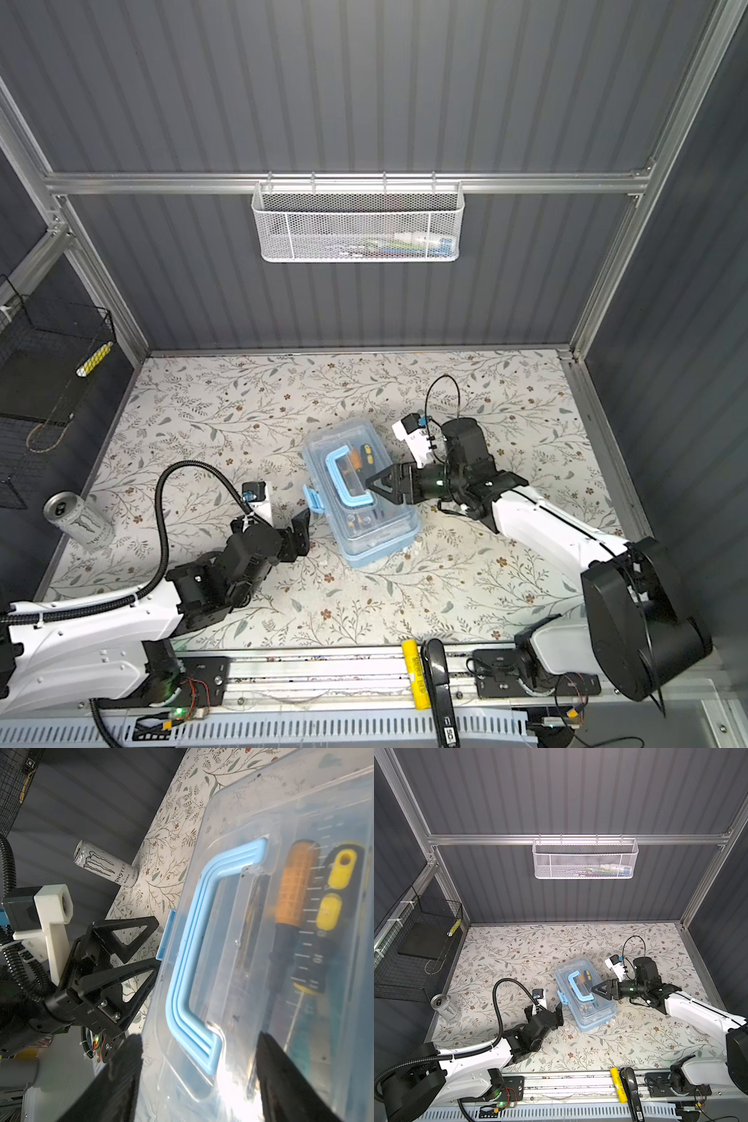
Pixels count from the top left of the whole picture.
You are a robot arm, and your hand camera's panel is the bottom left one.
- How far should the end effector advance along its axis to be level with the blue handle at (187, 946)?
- Approx. 7.9 centimetres.
